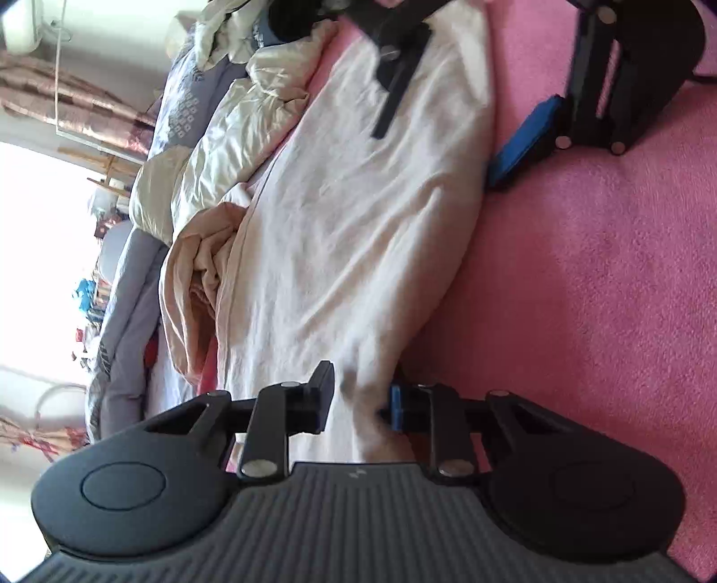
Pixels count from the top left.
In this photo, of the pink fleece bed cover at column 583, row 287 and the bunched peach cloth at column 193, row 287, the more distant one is the bunched peach cloth.
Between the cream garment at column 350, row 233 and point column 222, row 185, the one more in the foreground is the cream garment at column 350, row 233.
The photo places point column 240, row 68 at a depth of 81 cm.
